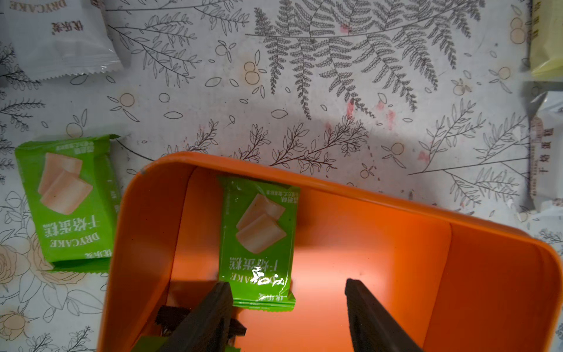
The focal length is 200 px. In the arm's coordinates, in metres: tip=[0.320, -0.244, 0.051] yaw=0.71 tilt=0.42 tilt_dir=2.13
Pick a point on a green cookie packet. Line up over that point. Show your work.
Green cookie packet: at (259, 240)
Where the gripper would land: (281, 268)
Error right in the image ≈ -0.013 m
Error up in the image ≈ 0.016 m
Image right, in the arm's axes = (cos(yaw), sin(yaw)) = (cos(0.71), sin(0.71)) = (0.758, 0.652)
Image up, in the arm's axes = (-sin(yaw), cos(yaw)) = (-0.652, 0.758)
Move = error right × image right + error up × image up = -0.013 × (0.758, 0.652) + 0.016 × (-0.652, 0.758) = (-0.020, 0.004) m
Goal = tip + move = (0.320, -0.244) + (-0.020, 0.004) = (0.300, -0.240) m
Distance to move = √((-0.020)² + 0.004²) = 0.02040 m
Lined up already (within 0.02 m)? 0.02040 ≥ 0.02, so no
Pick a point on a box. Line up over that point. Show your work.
Box: at (381, 243)
Where the gripper would land: (281, 268)
Error right in the image ≈ 0.070 m
Error up in the image ≈ 0.005 m
Image right, in the arm's axes = (cos(yaw), sin(yaw)) = (cos(0.71), sin(0.71)) = (0.758, 0.652)
Image up, in the arm's axes = (-sin(yaw), cos(yaw)) = (-0.652, 0.758)
Move = error right × image right + error up × image up = 0.070 × (0.758, 0.652) + 0.005 × (-0.652, 0.758) = (0.050, 0.049) m
Goal = tip + move = (0.320, -0.244) + (0.050, 0.049) = (0.370, -0.195) m
Distance to move = √(0.050² + 0.049²) = 0.070 m
Lined up already (within 0.02 m)? 0.070 ≥ 0.02, so no
